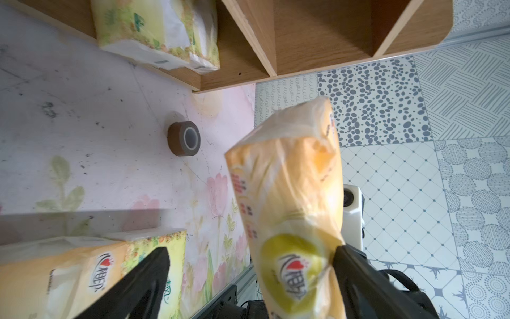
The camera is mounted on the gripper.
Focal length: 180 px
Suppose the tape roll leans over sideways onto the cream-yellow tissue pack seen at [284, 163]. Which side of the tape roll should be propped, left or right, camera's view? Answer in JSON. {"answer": "right"}
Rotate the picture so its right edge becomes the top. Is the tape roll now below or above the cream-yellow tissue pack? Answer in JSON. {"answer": "below"}
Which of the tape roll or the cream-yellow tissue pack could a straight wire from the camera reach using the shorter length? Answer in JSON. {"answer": "the cream-yellow tissue pack"}
